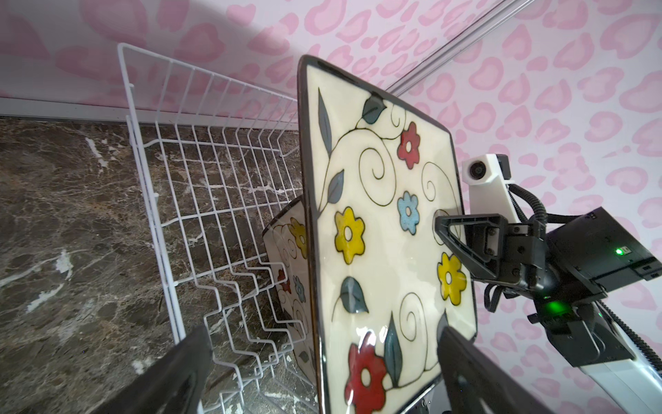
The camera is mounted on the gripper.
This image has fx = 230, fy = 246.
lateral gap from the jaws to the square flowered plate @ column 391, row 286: right: 50 millimetres
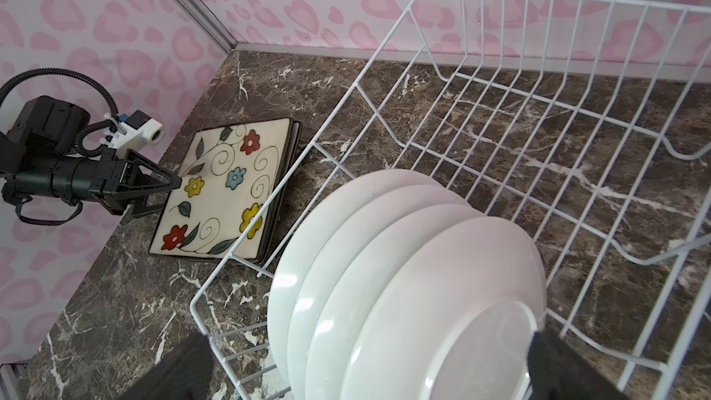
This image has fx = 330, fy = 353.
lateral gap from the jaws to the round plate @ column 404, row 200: right: 24 millimetres
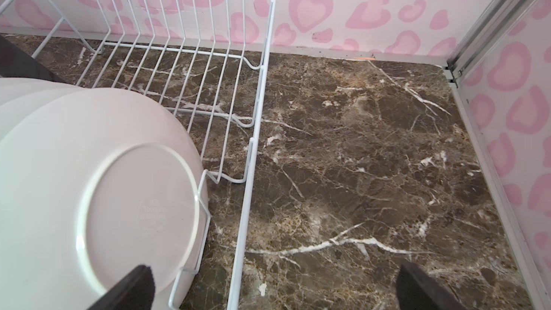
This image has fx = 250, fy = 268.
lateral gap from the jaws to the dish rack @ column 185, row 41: left: 164 millimetres
